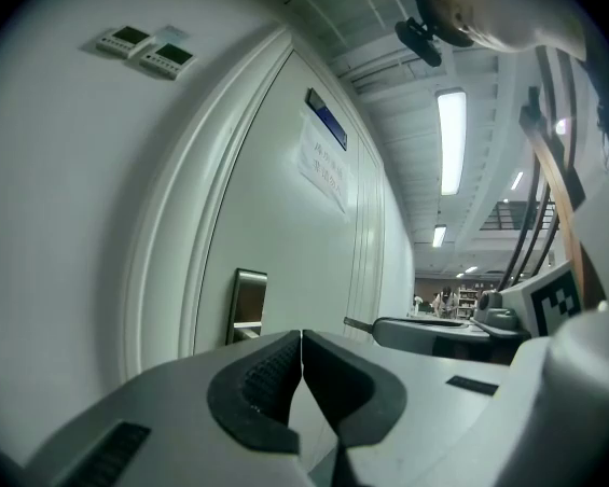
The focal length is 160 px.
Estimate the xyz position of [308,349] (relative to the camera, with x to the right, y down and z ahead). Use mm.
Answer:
(3, 66, 90)

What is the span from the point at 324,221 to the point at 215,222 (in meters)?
0.34

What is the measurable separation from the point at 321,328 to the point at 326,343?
46.0 cm

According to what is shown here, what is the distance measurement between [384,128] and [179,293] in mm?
1811

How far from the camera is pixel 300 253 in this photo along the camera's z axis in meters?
0.42

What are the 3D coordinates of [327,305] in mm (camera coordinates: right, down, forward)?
(76, 204, 513)

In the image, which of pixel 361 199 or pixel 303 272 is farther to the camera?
pixel 361 199

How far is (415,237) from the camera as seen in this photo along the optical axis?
11.297 ft

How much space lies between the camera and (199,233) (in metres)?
0.23

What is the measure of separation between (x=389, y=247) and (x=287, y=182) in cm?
118.8

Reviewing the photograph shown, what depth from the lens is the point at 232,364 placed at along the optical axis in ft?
0.19

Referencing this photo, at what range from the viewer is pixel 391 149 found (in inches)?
57.62

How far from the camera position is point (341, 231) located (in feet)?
1.96

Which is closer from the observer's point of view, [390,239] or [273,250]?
[273,250]

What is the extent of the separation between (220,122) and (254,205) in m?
0.17

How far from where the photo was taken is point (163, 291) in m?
0.17

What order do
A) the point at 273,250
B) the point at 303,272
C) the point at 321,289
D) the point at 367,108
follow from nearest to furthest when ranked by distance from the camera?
1. the point at 273,250
2. the point at 303,272
3. the point at 321,289
4. the point at 367,108

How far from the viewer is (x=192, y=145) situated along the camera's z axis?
19.9cm

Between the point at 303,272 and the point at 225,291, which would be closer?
the point at 225,291

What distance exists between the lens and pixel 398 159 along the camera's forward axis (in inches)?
62.11

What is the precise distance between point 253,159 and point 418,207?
2869 millimetres

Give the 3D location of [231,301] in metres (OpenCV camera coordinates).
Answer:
(-0.134, 0.105, 0.269)

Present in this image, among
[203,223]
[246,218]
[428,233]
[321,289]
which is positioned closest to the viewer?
[203,223]
